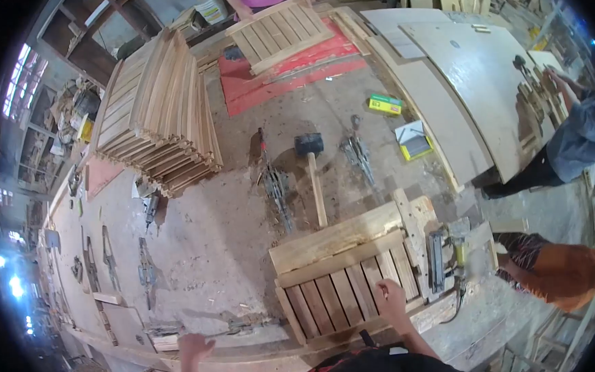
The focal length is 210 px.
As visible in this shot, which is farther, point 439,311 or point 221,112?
point 221,112

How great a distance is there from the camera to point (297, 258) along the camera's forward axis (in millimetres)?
623

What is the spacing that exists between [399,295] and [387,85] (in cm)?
75.4

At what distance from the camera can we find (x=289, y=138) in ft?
2.449

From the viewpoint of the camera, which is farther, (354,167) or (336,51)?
(336,51)

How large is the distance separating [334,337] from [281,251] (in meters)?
0.349

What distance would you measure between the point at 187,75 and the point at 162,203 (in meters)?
0.532

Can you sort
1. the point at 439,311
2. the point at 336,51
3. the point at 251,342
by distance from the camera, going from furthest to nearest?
1. the point at 336,51
2. the point at 251,342
3. the point at 439,311

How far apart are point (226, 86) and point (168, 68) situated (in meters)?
0.380

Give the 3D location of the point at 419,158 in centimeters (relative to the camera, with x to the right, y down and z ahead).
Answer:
(43.1, -10.1, 65.4)

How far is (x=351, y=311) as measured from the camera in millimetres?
579

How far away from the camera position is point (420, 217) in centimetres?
58.6

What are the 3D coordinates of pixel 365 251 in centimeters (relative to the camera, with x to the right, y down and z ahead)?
(21.2, 20.6, 61.0)

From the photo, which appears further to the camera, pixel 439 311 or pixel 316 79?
pixel 316 79

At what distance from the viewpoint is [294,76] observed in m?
0.801

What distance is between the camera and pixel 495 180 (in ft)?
2.106

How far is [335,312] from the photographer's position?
0.585m

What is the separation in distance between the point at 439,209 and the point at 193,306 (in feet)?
3.343

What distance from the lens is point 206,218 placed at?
74.8 centimetres

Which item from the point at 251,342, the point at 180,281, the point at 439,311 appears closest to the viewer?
the point at 439,311

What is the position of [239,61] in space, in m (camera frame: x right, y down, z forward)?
(-0.276, -0.580, 0.836)

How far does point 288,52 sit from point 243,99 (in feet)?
0.981

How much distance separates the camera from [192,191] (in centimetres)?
77.4
